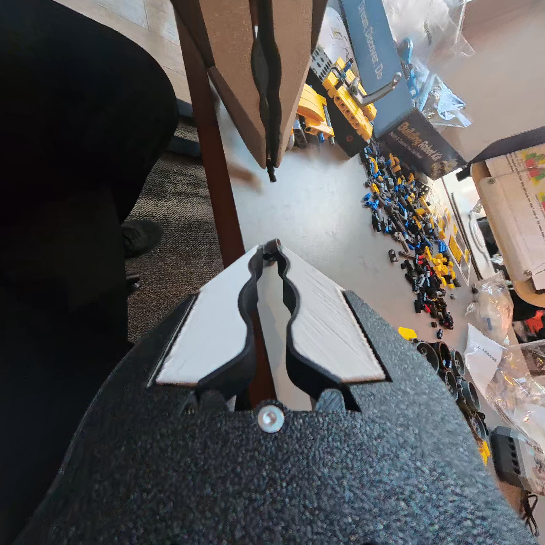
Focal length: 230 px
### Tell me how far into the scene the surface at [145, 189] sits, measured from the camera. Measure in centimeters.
about 79.0 centimeters

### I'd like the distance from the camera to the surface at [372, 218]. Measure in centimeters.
about 27.1 centimeters

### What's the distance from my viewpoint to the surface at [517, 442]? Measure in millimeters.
about 287 millimeters

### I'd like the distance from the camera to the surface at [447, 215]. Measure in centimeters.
about 47.6 centimeters

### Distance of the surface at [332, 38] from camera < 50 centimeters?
yep

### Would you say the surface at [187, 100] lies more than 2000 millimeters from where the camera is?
nope

